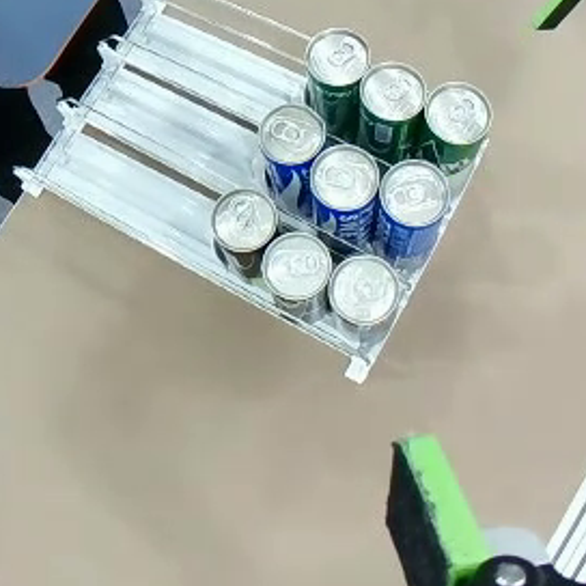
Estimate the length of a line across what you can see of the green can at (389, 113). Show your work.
Real span: about 4.5 cm
Opposite edges: (361, 112), (419, 115)
Span in pixels = sqrt((419 - 361)^2 + (115 - 112)^2) = 58 px
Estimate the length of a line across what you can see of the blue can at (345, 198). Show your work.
Real span: about 4.6 cm
Opposite edges: (313, 198), (375, 198)
Span in pixels = 375 - 313 = 62 px
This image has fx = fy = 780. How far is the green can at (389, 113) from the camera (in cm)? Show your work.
Distance = focal length * real span / span in pixels = 780 * 4.5 / 58 = 60.5 cm
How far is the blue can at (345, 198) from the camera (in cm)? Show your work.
Distance = focal length * real span / span in pixels = 780 * 4.6 / 62 = 57.9 cm
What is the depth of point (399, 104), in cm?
57.3
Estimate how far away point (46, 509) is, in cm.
67.1
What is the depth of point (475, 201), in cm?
68.0
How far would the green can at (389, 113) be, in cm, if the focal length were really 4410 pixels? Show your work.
Distance = focal length * real span / span in pixels = 4410 * 4.5 / 58 = 342.2 cm
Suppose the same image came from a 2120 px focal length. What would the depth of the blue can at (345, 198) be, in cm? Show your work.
Distance = focal length * real span / span in pixels = 2120 * 4.6 / 62 = 157.3 cm
